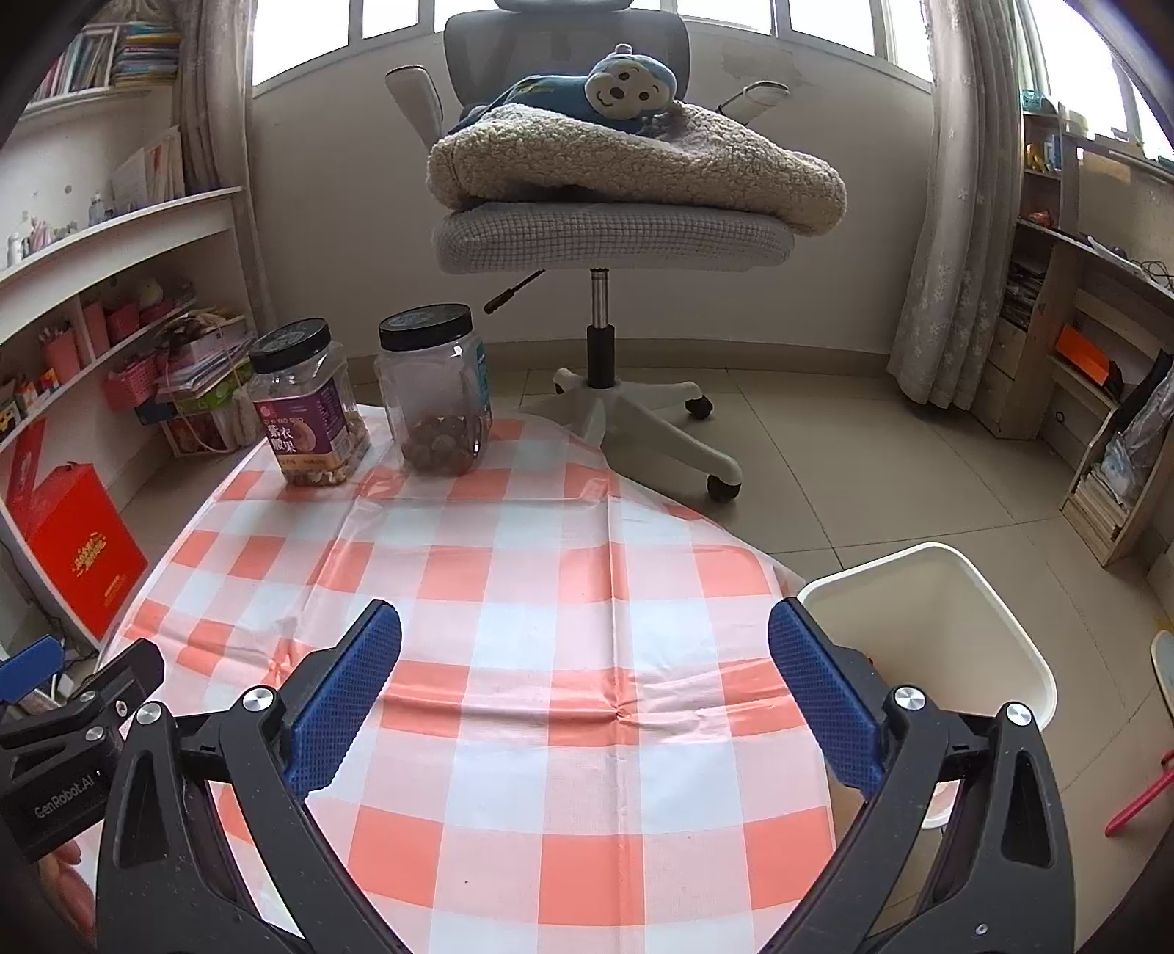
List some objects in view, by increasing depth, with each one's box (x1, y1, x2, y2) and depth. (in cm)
clear plastic jar: [247, 318, 370, 486], 36.9 cm
clear plastic jar: [376, 304, 492, 476], 38.1 cm
beige fleece cushion: [428, 103, 846, 236], 41.2 cm

